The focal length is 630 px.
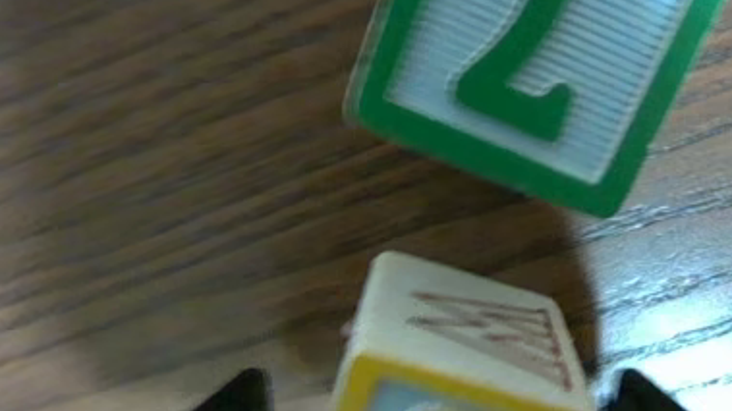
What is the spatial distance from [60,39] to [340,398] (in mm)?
67

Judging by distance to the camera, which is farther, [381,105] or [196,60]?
[196,60]

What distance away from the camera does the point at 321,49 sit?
9.2 cm

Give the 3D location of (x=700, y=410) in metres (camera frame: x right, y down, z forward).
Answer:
(0.056, 0.034, 0.100)

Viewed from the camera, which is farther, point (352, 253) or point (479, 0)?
point (352, 253)

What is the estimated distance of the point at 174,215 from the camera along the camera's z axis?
0.10 meters

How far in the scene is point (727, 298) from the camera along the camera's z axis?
9.4 centimetres

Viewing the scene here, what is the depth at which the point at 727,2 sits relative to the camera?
0.269 feet

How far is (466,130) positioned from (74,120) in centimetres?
6.7

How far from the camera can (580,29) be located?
58 mm

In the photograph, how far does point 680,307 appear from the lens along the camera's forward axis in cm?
9.6

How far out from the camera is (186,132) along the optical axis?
0.10m

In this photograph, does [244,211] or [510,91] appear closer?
[510,91]

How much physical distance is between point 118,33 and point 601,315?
0.281 feet

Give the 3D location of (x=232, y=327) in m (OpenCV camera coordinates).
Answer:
(-0.022, 0.020, 0.107)

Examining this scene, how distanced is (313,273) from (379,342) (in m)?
0.03

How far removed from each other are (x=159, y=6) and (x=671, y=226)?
0.273 ft

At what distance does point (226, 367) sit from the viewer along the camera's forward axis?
0.11 m

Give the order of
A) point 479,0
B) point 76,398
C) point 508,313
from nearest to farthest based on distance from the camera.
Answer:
point 479,0
point 508,313
point 76,398

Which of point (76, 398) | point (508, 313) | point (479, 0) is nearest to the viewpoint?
point (479, 0)

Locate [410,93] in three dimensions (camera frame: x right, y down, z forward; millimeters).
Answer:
(5, -11, 62)

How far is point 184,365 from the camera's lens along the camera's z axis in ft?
0.36
